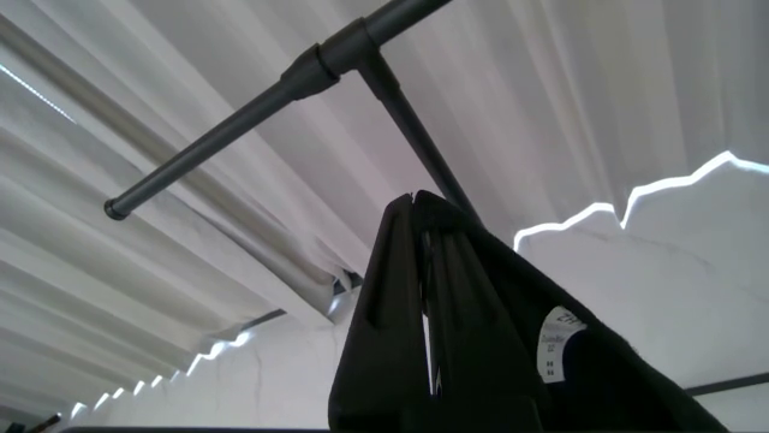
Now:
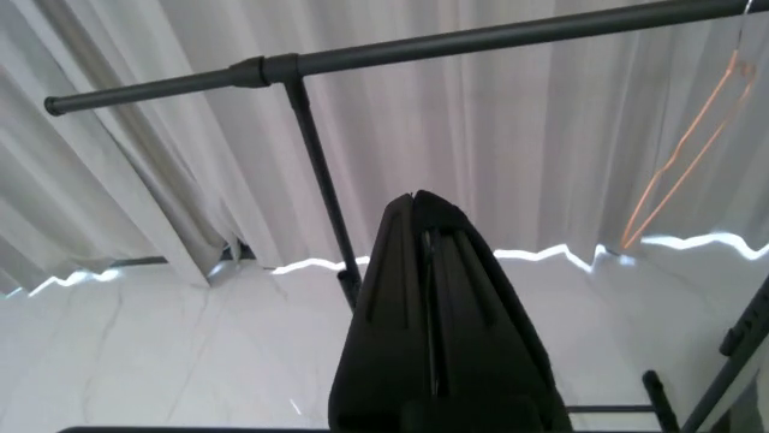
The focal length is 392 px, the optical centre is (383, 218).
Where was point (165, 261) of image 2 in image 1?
[283, 312]
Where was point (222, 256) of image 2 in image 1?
[335, 291]
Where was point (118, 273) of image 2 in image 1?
[249, 335]
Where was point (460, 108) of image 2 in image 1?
[543, 39]
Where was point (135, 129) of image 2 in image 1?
[214, 198]
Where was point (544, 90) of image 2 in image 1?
out of view
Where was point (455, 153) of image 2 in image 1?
[552, 94]
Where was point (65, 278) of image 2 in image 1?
[208, 352]
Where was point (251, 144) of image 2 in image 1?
[325, 171]
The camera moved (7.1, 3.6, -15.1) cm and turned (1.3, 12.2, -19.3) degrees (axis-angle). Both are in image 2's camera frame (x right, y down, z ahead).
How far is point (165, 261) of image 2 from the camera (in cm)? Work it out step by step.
In image 1: (283, 312)
Lens distortion: small
Corrected for the turn = (283, 312) rotated by (-1.3, -12.2, 19.3) degrees = (158, 273)
Parallax in y = 273 - 261 = 12 px
Pixels from centre = 273 - 218 = 55 px
Depth = (focal length · move down - pixels from centre · move ahead) / parallax = (392 · 3.6 - 55 · (-15.1)) / 12 = (1411.2 - (-830.5)) / 12 = 2241.7 / 12 = 186.8 cm
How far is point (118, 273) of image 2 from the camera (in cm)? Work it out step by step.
In image 1: (249, 335)
Lens distortion: small
Corrected for the turn = (249, 335) rotated by (-1.3, -12.2, 19.3) degrees = (109, 286)
Parallax in y = 286 - 273 = 13 px
Pixels from centre = 286 - 218 = 68 px
Depth = (focal length · move down - pixels from centre · move ahead) / parallax = (392 · 3.6 - 68 · (-15.1)) / 13 = (1411.2 - (-1026.8)) / 13 = 2438 / 13 = 187.5 cm
